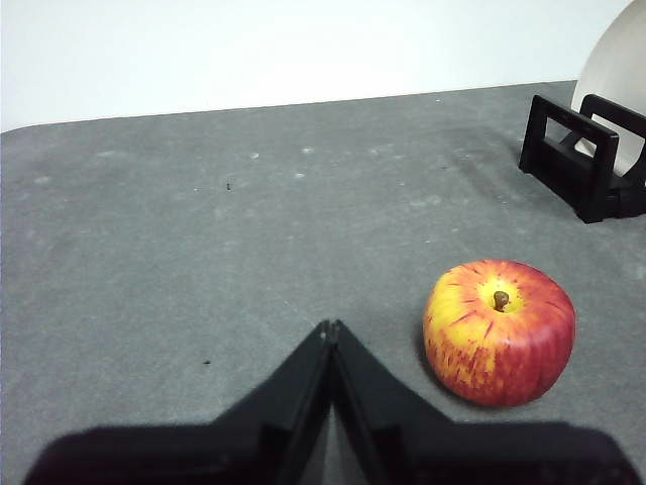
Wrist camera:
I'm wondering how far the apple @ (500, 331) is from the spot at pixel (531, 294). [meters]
Around 0.03 m.
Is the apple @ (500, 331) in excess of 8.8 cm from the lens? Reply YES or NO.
YES.
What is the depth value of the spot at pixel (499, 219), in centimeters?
Around 40 cm.
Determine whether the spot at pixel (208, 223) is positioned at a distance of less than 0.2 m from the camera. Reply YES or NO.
NO.
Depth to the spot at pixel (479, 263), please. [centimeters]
Around 25 cm.
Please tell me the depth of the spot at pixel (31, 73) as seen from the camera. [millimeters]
Around 634 mm.
